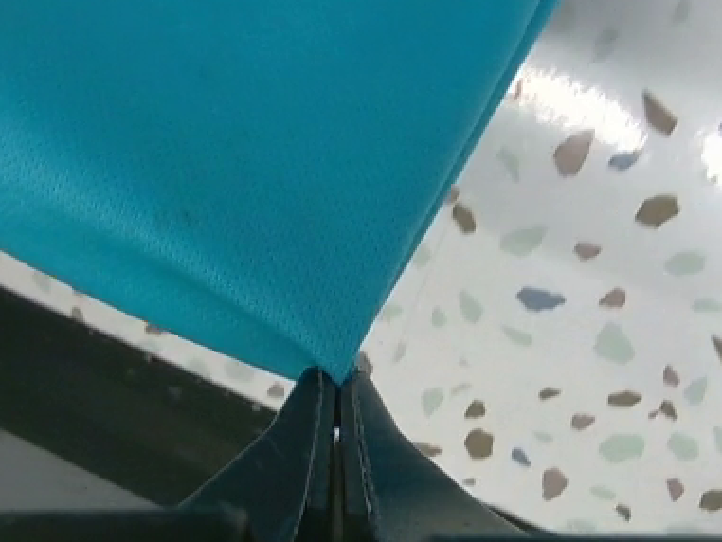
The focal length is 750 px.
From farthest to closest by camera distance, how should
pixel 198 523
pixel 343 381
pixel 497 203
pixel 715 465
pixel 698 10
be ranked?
pixel 715 465
pixel 497 203
pixel 698 10
pixel 343 381
pixel 198 523

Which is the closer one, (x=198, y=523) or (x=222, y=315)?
(x=198, y=523)

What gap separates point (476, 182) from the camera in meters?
0.30

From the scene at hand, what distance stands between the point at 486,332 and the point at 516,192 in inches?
2.73

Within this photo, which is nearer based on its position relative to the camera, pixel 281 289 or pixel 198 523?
pixel 198 523

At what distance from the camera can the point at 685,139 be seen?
0.27 m

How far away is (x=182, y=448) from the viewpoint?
0.43m

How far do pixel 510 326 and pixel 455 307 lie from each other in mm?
26

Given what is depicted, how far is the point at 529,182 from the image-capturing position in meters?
0.30

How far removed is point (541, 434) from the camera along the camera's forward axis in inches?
13.98

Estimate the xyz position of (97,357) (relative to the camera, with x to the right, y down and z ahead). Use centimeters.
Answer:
(-15.0, 4.9, 41.9)

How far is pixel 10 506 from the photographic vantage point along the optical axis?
20.11 inches

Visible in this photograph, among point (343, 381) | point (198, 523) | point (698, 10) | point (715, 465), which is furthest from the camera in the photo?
point (715, 465)

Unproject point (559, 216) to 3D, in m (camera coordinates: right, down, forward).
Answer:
(0.080, -0.022, 0.301)

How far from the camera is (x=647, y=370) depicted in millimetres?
322

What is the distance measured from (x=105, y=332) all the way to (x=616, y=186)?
0.28 meters

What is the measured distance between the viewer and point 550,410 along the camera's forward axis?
34.7 cm

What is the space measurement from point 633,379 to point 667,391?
15mm

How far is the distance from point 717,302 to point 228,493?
0.27 meters

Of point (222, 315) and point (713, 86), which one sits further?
point (713, 86)

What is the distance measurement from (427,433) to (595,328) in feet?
0.34

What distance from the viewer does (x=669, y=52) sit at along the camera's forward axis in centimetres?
26.1

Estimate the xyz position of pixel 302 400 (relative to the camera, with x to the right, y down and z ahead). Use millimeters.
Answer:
(-9, 20, 116)
